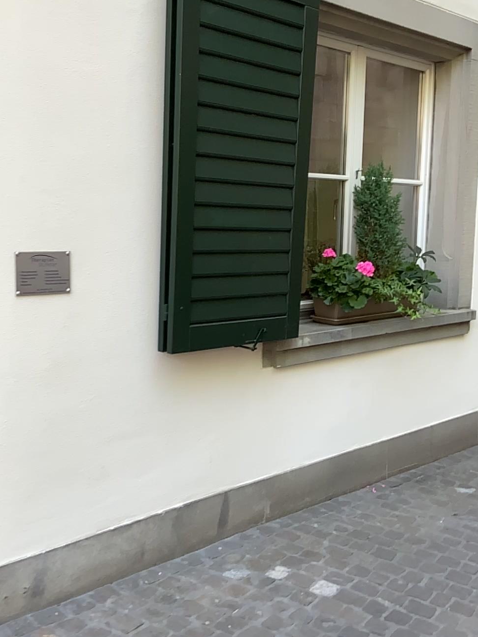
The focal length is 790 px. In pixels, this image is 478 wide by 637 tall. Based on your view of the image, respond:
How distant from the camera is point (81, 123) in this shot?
2746mm

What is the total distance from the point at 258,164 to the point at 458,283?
7.17ft

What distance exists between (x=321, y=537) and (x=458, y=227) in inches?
91.3

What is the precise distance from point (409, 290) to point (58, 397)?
2.08 m

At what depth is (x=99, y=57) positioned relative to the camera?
9.07ft

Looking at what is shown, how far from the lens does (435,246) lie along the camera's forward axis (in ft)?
16.1

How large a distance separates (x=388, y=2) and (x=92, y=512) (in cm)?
285

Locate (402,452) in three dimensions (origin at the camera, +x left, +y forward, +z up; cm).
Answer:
(-92, 442, -75)

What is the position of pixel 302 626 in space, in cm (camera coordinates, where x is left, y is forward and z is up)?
(-22, 276, -108)

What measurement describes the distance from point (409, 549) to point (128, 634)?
135 centimetres

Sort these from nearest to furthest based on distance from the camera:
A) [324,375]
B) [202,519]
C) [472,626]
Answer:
[472,626] → [202,519] → [324,375]

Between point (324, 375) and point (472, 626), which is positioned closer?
point (472, 626)

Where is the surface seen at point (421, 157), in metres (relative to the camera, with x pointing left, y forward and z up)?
(-1.10, 4.78, 0.98)

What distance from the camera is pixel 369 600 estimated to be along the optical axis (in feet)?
9.74

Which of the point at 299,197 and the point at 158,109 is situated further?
the point at 299,197

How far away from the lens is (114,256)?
2.92 m

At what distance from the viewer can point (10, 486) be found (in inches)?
106

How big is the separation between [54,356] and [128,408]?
414mm

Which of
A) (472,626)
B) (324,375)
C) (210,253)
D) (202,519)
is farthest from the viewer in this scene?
(324,375)

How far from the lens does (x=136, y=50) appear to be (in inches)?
113

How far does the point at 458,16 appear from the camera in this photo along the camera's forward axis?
14.6 feet

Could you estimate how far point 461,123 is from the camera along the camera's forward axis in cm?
484
